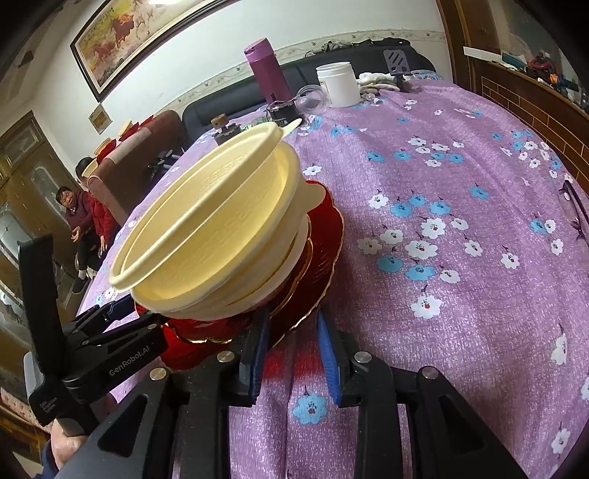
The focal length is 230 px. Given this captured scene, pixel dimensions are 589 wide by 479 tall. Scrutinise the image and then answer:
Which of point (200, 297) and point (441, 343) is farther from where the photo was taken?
point (441, 343)

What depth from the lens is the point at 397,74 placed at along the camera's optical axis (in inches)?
15.47

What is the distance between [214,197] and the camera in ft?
0.259

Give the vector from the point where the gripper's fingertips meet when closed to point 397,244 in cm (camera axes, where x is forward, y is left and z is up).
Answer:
(5.0, -9.0, 4.5)

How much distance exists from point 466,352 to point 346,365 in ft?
0.338

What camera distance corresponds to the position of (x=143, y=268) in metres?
0.084

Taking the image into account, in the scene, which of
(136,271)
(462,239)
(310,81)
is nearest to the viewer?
(136,271)

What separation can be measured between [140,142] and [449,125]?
5.586 ft

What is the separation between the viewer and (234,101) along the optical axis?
126.1 cm

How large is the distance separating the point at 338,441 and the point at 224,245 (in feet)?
0.435

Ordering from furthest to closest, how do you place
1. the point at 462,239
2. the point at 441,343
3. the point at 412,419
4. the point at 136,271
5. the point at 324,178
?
the point at 324,178, the point at 462,239, the point at 441,343, the point at 136,271, the point at 412,419

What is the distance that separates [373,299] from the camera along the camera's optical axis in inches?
6.18

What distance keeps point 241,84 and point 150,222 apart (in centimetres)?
157.7

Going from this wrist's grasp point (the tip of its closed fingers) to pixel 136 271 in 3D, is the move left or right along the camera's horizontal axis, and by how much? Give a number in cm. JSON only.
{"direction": "left", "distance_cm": 7.1}

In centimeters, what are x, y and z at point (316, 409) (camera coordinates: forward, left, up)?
(12.0, -1.6, -10.0)

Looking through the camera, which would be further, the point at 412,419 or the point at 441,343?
the point at 441,343

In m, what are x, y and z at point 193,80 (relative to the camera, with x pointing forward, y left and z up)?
(1.301, 0.794, 1.414)

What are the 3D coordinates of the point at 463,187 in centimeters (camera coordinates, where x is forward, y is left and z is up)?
(18.7, -19.0, 7.3)

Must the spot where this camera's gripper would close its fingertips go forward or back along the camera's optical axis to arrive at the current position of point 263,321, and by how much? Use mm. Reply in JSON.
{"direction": "back", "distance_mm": 28}

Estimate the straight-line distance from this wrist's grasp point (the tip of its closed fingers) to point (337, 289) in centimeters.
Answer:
5.7

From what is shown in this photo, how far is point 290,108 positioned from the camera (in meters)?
0.396

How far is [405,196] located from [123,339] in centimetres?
27.5

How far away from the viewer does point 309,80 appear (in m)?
1.111

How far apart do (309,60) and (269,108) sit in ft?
3.801

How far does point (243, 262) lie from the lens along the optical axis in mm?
94

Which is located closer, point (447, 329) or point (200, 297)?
point (200, 297)

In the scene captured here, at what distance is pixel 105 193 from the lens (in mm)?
1008
